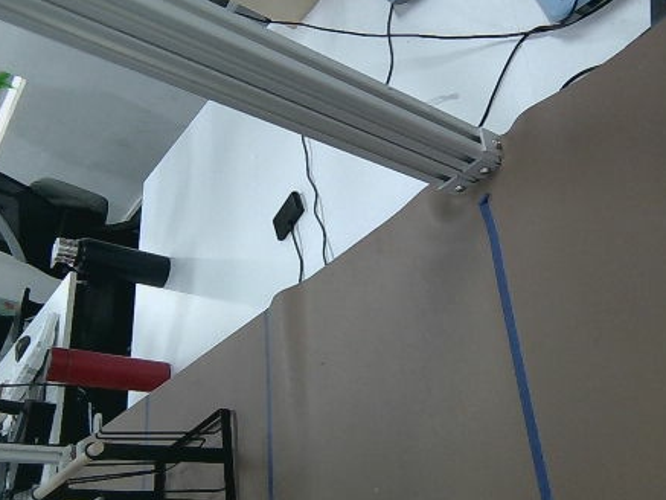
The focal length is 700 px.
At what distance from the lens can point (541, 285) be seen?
550 mm

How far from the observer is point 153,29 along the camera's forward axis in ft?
1.545

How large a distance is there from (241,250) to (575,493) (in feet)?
2.926

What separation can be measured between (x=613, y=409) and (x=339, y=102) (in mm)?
301

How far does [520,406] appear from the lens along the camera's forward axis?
541 millimetres

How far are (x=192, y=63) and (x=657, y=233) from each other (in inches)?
13.47

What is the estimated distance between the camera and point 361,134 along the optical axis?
1.873 feet

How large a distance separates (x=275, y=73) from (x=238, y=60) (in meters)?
0.028

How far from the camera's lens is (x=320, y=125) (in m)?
0.559

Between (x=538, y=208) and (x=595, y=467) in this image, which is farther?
(x=538, y=208)

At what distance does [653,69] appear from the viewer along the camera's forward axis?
506 millimetres

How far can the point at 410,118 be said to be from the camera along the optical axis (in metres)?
0.564

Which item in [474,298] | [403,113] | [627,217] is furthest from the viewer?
[474,298]

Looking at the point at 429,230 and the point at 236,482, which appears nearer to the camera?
the point at 429,230

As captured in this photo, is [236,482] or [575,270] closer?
[575,270]

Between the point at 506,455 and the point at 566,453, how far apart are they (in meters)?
0.058

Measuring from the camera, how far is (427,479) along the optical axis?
24.01 inches

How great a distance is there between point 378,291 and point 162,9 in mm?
368

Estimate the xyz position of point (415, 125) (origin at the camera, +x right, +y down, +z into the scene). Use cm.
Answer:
(6.7, -10.1, 56.9)

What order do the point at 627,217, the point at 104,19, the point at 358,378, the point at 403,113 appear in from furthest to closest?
the point at 358,378, the point at 403,113, the point at 627,217, the point at 104,19

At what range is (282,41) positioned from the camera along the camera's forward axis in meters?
0.510

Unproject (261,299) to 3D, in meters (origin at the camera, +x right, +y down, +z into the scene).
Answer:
(-0.118, 0.082, 1.179)

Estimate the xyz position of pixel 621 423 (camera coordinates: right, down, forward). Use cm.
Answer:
(19.6, 11.8, 46.3)
